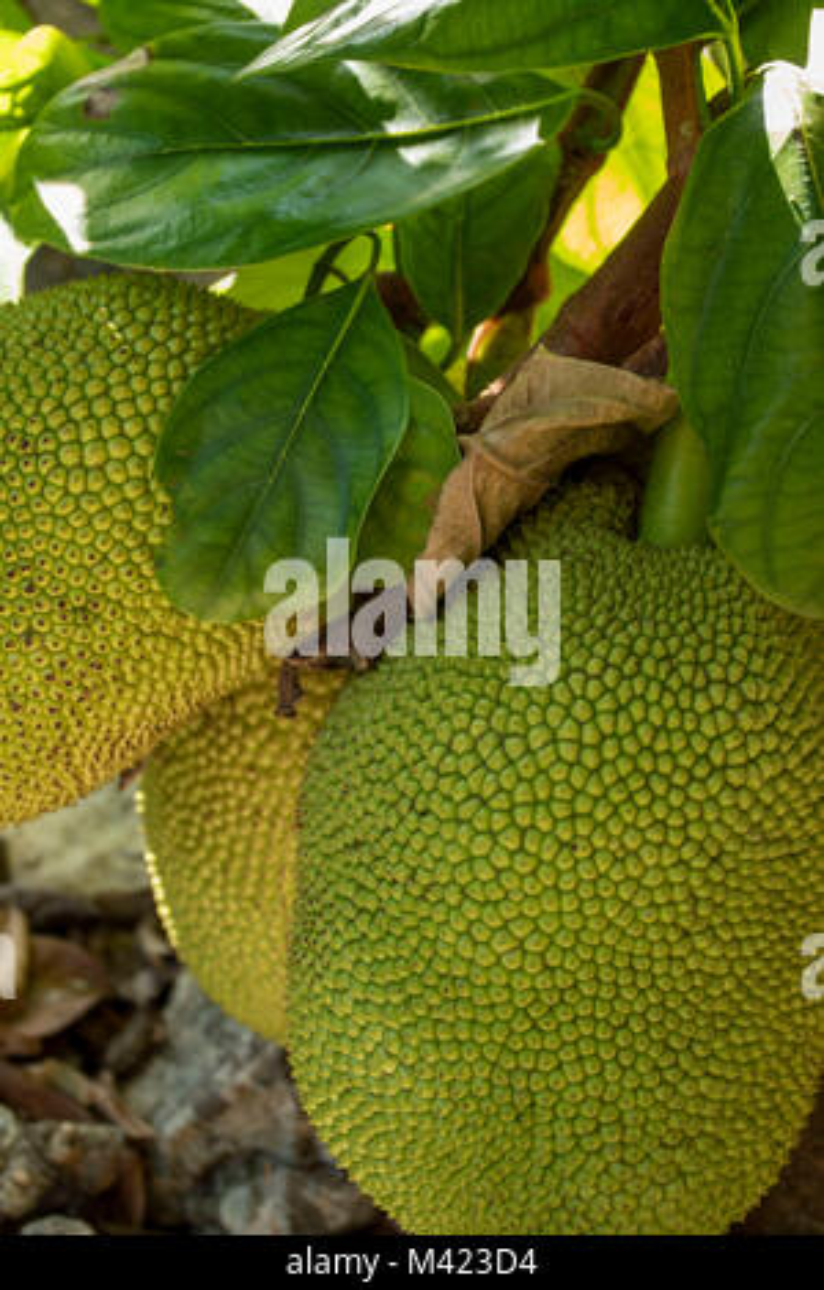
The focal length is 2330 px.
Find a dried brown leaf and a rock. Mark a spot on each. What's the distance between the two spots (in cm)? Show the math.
Dried brown leaf: at (539, 446), depth ~ 80.3 cm
Rock: at (232, 1132), depth ~ 108.1 cm
Gap across the image ~ 32.2 cm
Depth gap = 108.1 - 80.3 = 27.8 cm
Total distance = sqrt(gap across the image**2 + depth gap**2) = sqrt(32.2**2 + 27.8**2) = 42.5 cm
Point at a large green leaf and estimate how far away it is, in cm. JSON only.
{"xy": [262, 152], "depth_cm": 78.6}
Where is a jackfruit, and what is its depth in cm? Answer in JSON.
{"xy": [234, 843], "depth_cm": 91.4}
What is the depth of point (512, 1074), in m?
0.778
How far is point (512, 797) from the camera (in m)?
0.769
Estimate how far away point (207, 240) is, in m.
0.777
